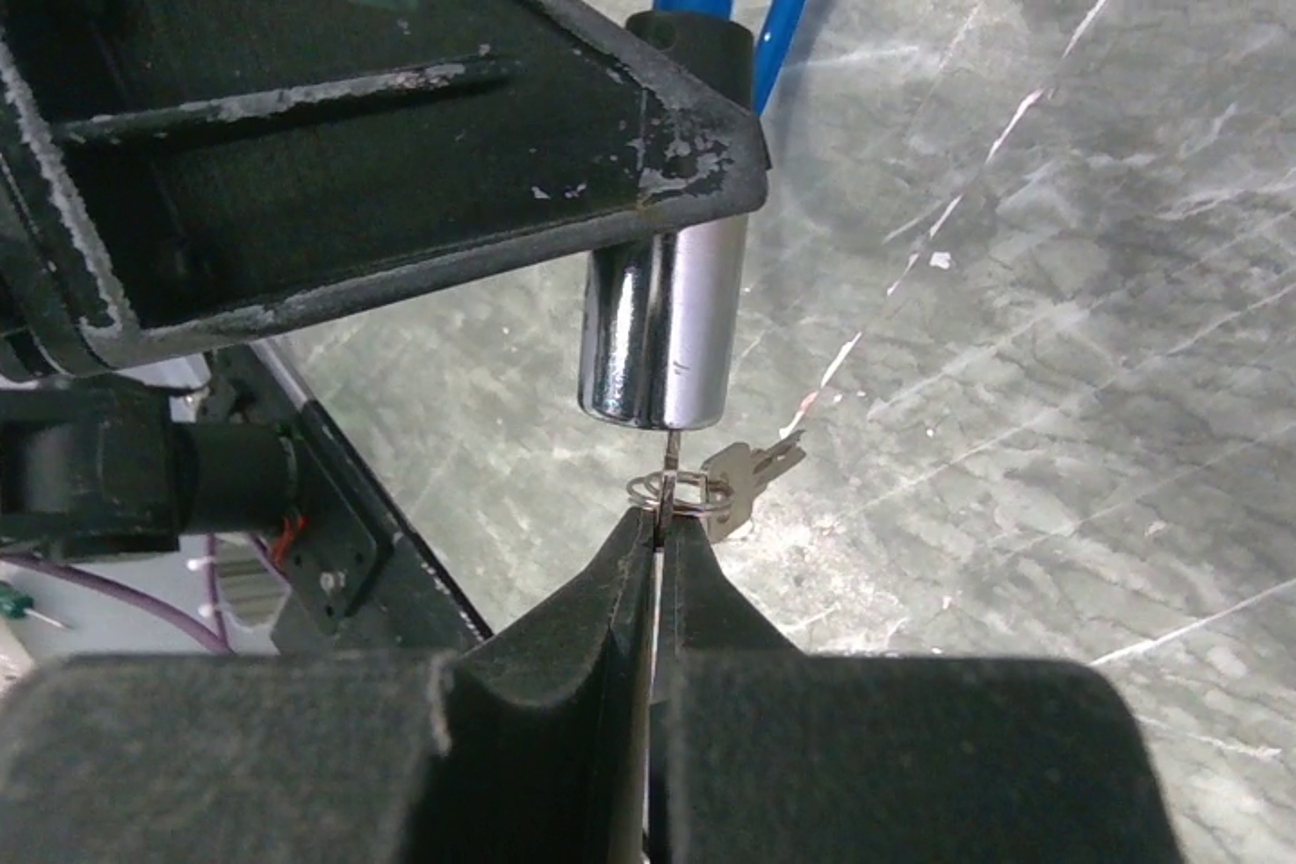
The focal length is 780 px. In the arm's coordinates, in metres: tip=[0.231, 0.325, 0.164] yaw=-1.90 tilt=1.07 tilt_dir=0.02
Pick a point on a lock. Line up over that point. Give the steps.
Lock: at (663, 333)
Spot straight below the gripper: (905, 515)
Error right in the image ≈ 0.021 m, after correcting for the viewing angle (in raw pixels, the point is left of the landing spot)
Error up in the image ≈ 0.029 m
Image right, in the arm's axes = (cos(yaw), sin(yaw)) = (cos(-1.90), sin(-1.90)) = (-0.323, -0.946)
Image up, in the arm's axes = (-sin(yaw), cos(yaw)) = (0.946, -0.323)
Move = error right × image right + error up × image up = 0.021 × (-0.323, -0.946) + 0.029 × (0.946, -0.323) = (0.021, -0.029) m
Target = tip + move = (0.231, 0.325) + (0.021, -0.029) = (0.252, 0.296) m
Distance to move = √(0.021² + (-0.029)²) = 0.036 m
Lined up to begin with (within 0.02 m)? 0.036 ≥ 0.02, so no
